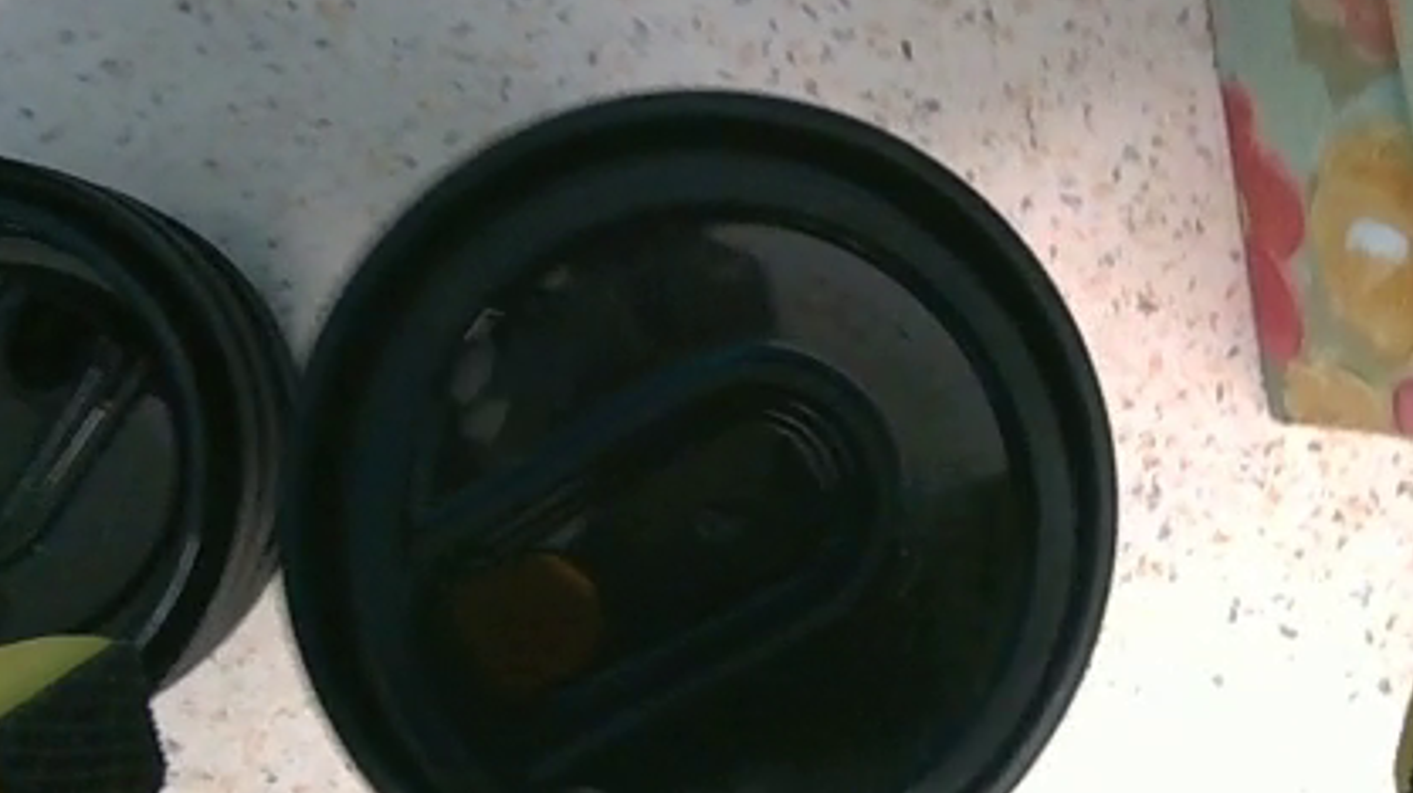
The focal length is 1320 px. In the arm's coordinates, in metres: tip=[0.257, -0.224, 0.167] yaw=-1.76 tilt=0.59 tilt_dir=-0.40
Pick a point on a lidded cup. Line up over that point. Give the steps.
Lidded cup: at (699, 503)
Going straight down, the gripper lands at: (716, 615)
Error right in the image ~ -0.002 m
Error up in the image ~ 0.012 m
Image right, in the arm's axes = (cos(yaw), sin(yaw)) = (cos(-1.76), sin(-1.76)) = (-0.188, -0.982)
Image up, in the arm's axes = (-sin(yaw), cos(yaw)) = (0.982, -0.188)
Move = error right * image right + error up * image up = -0.002 * (-0.188, -0.982) + 0.012 * (0.982, -0.188) = (0.012, 0.000) m
Target = tip + move = (0.257, -0.224) + (0.012, 0.000) = (0.269, -0.224) m
Distance to move = sqrt(0.012**2 + 0.000**2) = 0.012 m
Lined up already (within 0.02 m)? 0.012 < 0.02, so yes
